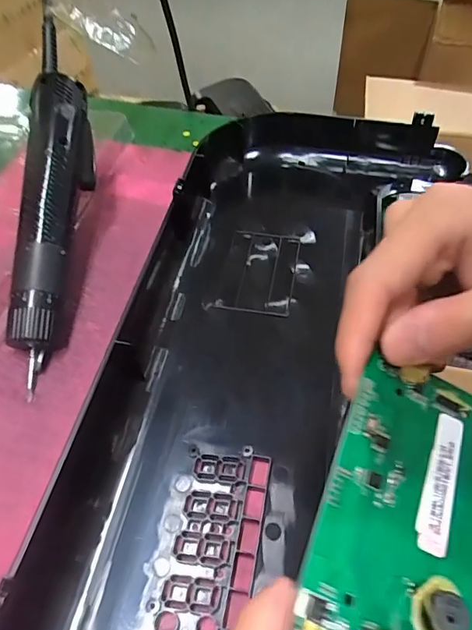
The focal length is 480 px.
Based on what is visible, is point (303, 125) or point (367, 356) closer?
point (367, 356)

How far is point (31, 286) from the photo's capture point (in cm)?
29.3

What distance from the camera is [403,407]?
0.578 feet

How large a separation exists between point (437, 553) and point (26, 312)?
245 mm

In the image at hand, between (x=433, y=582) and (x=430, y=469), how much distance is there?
3.5cm

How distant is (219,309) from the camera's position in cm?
31.8

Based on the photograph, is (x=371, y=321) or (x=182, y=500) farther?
(x=182, y=500)

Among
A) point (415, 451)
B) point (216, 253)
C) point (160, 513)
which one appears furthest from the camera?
point (216, 253)

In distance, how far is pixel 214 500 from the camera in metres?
0.237

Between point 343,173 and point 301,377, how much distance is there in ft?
0.621

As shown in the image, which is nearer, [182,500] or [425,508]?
[425,508]

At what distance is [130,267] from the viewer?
34.6cm

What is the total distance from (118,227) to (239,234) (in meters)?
0.096

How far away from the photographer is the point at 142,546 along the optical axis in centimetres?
22.8

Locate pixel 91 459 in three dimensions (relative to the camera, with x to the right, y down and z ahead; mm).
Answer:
(-75, 75, 249)

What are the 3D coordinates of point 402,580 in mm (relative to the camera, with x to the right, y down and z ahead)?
(53, 84, 150)

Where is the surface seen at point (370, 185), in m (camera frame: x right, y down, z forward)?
(0.110, -0.106, 0.388)

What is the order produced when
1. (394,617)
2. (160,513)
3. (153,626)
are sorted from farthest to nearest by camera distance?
(160,513) → (153,626) → (394,617)

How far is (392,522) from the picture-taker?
157mm

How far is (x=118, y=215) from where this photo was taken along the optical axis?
383 mm

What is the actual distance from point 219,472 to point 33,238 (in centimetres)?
18.3

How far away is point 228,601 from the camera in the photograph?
0.211 m
